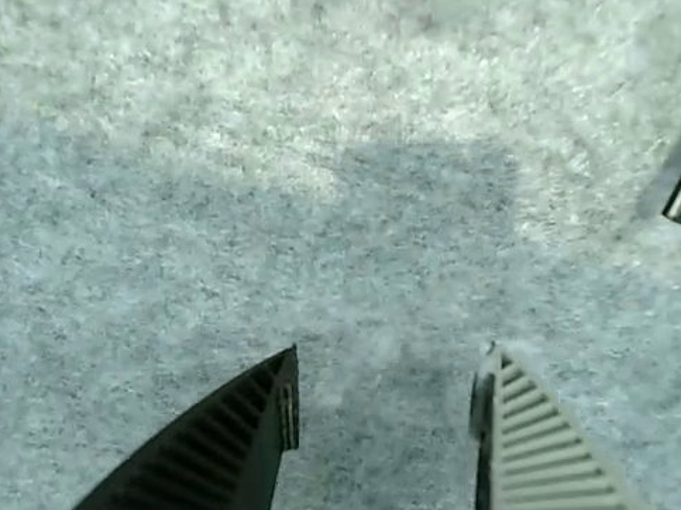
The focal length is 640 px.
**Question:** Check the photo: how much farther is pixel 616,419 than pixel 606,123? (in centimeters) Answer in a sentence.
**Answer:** The camera's distance to pixel 616,419 is greater than its distance to pixel 606,123 by 3.4 centimeters.

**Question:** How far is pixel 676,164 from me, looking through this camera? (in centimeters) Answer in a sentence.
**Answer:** Looking through the camera, pixel 676,164 is about 13.1 centimeters away.

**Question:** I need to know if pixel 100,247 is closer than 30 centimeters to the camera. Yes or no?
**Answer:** yes

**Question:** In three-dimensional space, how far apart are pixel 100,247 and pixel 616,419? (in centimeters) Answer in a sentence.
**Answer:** The straight-line distance between pixel 100,247 and pixel 616,419 is 13.2 centimeters.

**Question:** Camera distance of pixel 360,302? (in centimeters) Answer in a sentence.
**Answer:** The camera is separated from pixel 360,302 by 14.7 centimeters.

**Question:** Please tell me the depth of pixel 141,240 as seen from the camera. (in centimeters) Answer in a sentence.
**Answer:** Pixel 141,240 sits 14.2 centimeters from the camera.

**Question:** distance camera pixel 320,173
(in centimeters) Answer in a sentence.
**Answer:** The range from the camera to pixel 320,173 is 13.4 centimeters.

